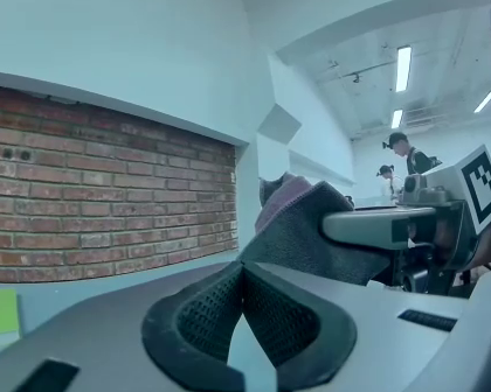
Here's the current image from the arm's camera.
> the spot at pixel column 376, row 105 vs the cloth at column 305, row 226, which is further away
It would be the spot at pixel column 376, row 105.
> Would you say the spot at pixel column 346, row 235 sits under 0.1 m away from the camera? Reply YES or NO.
NO
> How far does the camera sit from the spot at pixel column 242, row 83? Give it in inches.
I'd say 41.9 in.
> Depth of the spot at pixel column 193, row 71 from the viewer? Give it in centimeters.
I'd say 76.0 cm.
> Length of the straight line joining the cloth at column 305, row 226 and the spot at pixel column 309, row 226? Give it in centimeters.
I get 0.4 cm.
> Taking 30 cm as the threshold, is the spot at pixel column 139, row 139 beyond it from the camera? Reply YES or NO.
YES
